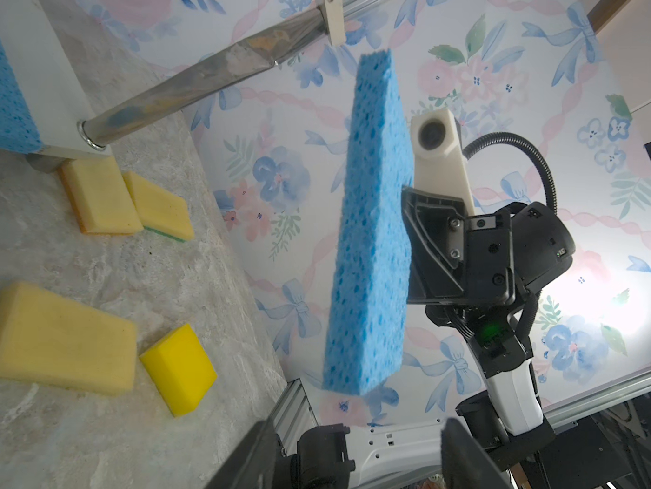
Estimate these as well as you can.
Would the horizontal pixel coordinate of the centre be smaller than that of the orange-backed sponge seen at column 102, row 205?
=> No
Suppose the blue sponge seen at column 369, row 294 and the orange-backed sponge seen at column 102, row 205 traded spots. Would the blue sponge seen at column 369, row 294 then be nearer the camera than the orange-backed sponge seen at column 102, row 205?
=> No
In the camera view, does sliding the pale yellow sponge seen at column 59, row 342 toward the bright yellow sponge seen at column 177, row 363 mean moving it right or left?
=> Right
Reading the objects left to right like words in a sentence, does the blue sponge seen at column 369, row 294 come before or after the orange-backed sponge seen at column 102, row 205?
=> After
A card covers exactly one half of the image, left or right. Which half must it be if the bright yellow sponge seen at column 177, row 363 is hidden?
=> Left
Is less or more of the pale yellow sponge seen at column 59, row 342 found on the photo's right half than on its left half?
=> Less
